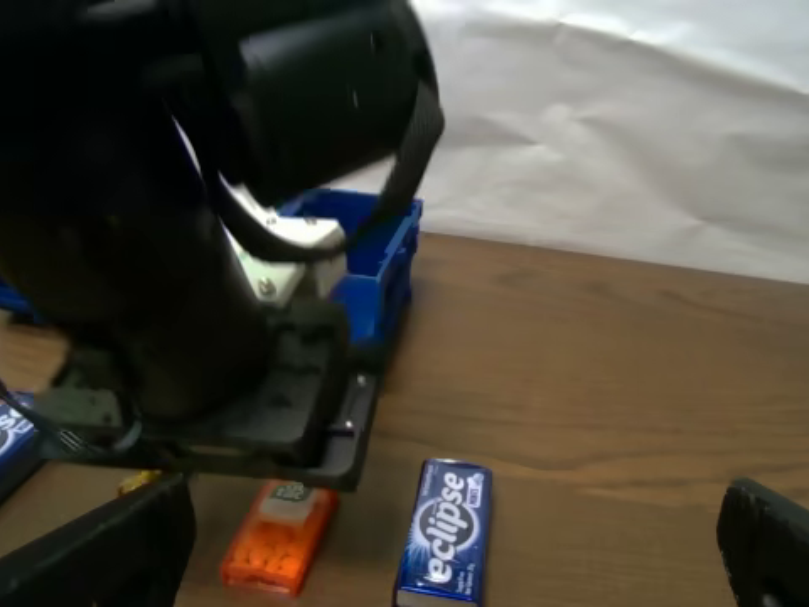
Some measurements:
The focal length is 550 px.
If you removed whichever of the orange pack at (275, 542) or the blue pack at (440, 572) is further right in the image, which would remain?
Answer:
The orange pack.
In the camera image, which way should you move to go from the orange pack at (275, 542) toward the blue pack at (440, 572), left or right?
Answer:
Right.
